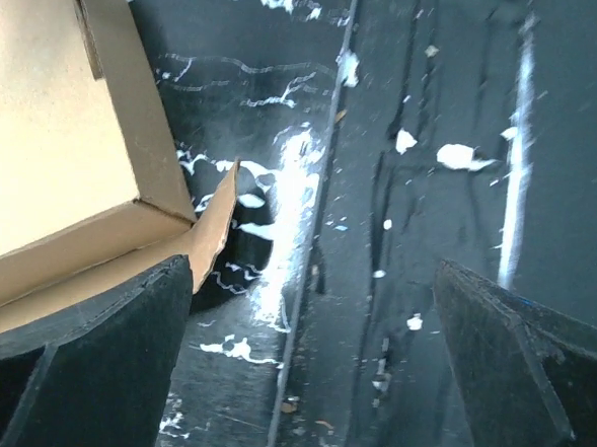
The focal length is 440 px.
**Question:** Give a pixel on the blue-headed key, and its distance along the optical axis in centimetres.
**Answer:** I can't find the blue-headed key in this picture.

**Question:** Find the paper box and give the pixel.
**Answer:** (8, 120)

